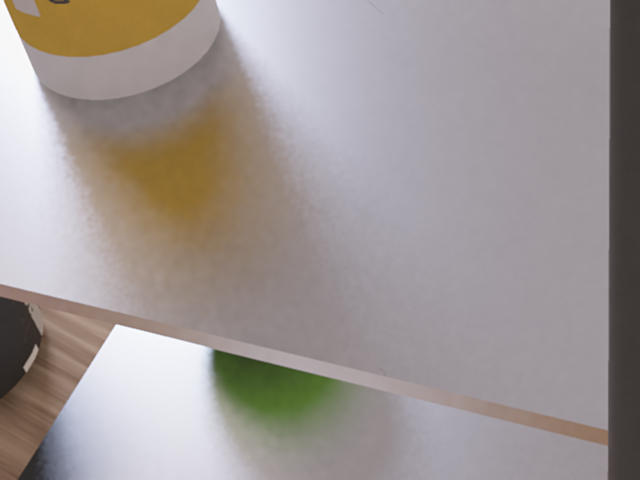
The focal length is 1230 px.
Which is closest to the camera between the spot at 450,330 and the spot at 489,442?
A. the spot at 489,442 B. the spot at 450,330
B
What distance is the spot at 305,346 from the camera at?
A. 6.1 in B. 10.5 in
B
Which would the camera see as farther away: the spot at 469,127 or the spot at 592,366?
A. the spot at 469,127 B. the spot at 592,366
A
